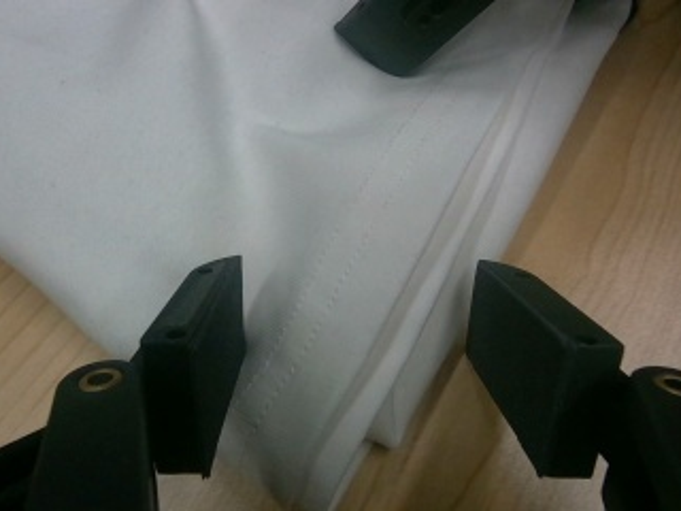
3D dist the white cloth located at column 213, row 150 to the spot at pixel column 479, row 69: 7.0 cm
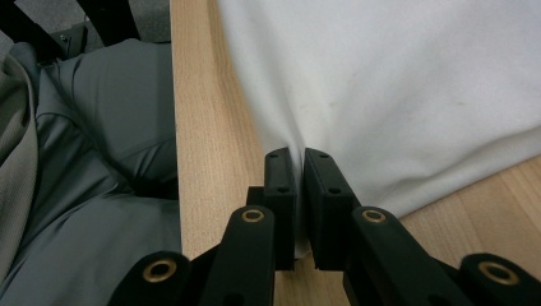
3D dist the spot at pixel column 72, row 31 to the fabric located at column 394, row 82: 160.9 cm
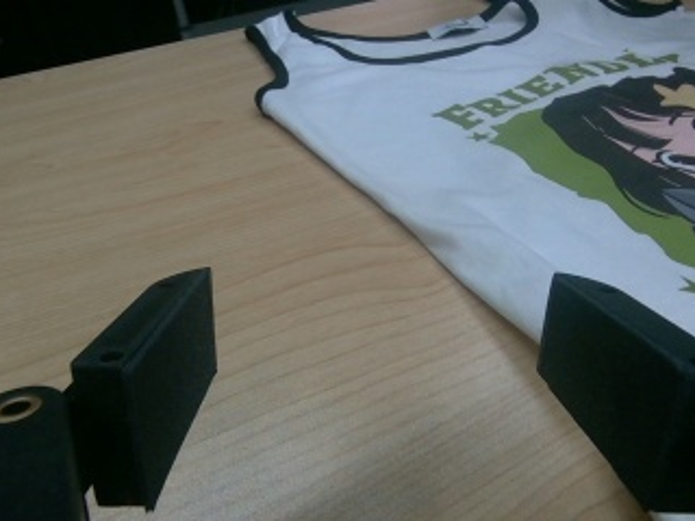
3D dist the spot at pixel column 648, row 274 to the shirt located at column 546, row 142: 9.7 cm
